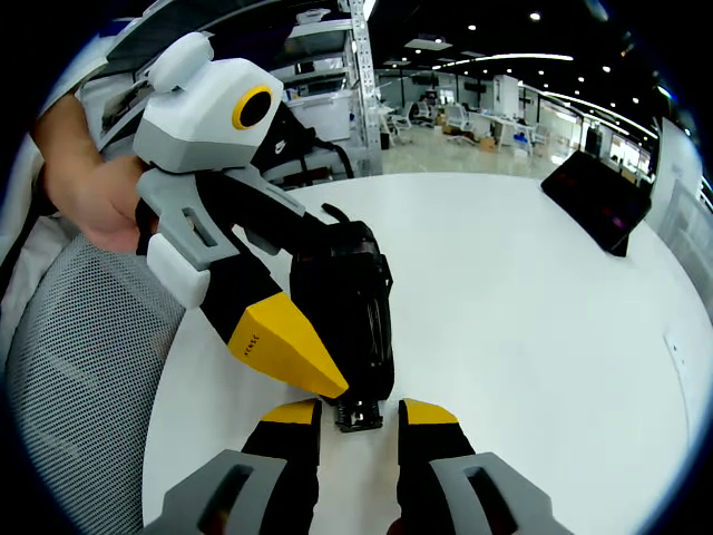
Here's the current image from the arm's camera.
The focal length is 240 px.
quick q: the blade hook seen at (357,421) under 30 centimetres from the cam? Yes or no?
Yes.

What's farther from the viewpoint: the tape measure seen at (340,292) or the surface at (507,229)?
The surface at (507,229).

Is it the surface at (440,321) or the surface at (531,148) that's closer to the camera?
The surface at (440,321).

